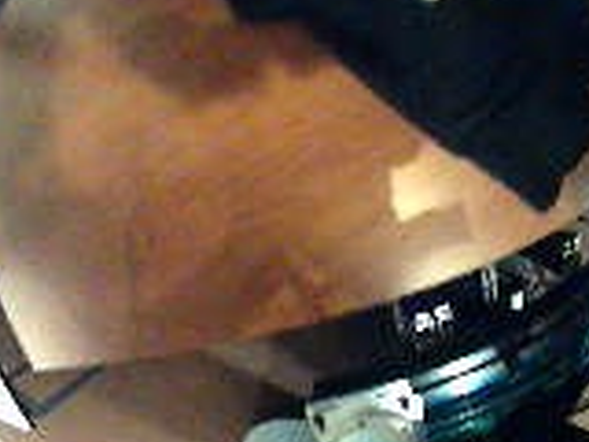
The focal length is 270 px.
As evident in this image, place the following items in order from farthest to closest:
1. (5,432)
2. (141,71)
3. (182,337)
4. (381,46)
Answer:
(5,432)
(182,337)
(141,71)
(381,46)

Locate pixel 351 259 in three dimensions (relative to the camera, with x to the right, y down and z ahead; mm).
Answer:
(47, 30, 229)

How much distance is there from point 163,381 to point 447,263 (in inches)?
55.95

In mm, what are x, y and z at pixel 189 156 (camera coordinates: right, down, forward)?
(-89, -59, 229)

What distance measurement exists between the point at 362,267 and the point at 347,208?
4.9 cm

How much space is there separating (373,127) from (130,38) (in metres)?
0.241

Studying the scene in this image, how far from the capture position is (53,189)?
0.248 metres

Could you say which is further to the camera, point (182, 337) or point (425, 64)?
point (182, 337)

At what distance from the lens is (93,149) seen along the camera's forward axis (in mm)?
236

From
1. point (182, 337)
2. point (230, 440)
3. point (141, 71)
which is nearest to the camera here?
point (141, 71)

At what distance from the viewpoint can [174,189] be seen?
0.235 metres

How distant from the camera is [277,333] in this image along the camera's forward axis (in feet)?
3.383

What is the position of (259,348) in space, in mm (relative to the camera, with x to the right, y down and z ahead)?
(-121, 514, 1048)

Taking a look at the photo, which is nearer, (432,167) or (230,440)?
(432,167)

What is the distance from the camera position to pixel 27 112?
0.236m

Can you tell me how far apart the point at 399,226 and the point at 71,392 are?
0.963 m

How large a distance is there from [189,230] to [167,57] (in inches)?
6.51

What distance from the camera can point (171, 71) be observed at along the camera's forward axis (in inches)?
8.64

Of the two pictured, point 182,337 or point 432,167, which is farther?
point 182,337

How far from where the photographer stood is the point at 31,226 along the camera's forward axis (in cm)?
25.9

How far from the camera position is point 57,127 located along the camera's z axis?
0.774ft

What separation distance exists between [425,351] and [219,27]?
409 millimetres

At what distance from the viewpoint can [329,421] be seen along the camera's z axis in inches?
11.67
